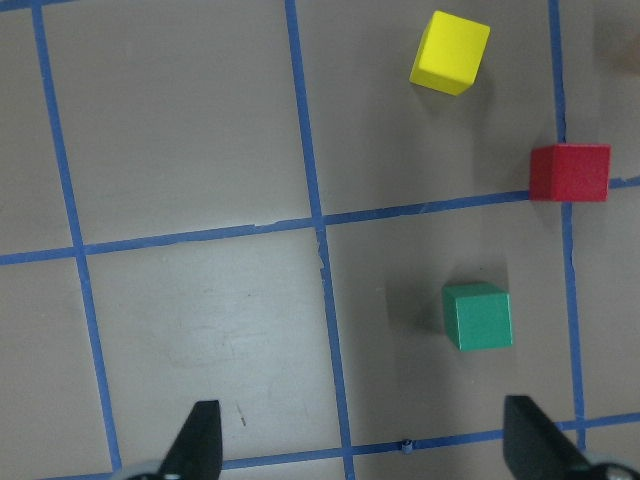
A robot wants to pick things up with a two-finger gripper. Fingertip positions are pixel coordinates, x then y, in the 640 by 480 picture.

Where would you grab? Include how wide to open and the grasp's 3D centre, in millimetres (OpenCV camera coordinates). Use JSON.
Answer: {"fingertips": [[433, 323], [514, 302]], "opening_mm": 80, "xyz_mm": [144, 68, 444]}

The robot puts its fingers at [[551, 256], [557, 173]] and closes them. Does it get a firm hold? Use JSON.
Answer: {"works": false, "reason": "finger_hits_object"}

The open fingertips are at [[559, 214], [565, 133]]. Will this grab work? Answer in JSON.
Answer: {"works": true}

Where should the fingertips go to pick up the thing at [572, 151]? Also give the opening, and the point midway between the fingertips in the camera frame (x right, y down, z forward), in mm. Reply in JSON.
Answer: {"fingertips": [[557, 208], [568, 140]], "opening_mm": 63, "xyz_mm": [222, -62, 429]}

